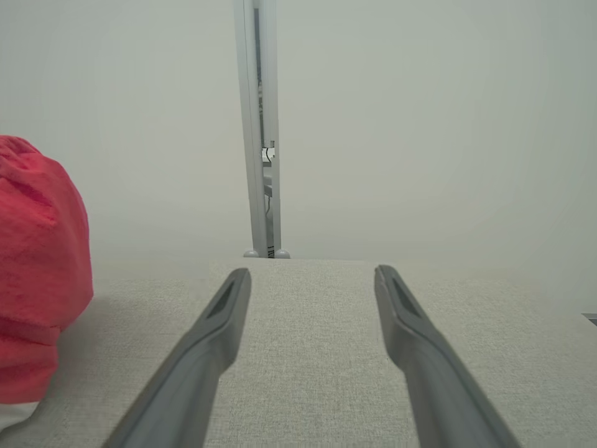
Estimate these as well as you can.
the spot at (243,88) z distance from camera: 61.5 cm
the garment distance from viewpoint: 17.5 cm
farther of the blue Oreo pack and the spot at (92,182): not in view
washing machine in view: N
